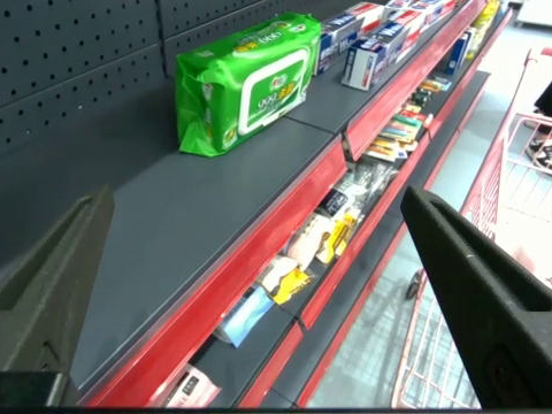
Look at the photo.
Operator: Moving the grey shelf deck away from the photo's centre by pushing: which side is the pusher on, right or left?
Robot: right
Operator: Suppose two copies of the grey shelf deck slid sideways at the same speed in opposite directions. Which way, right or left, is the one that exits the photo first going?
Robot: left
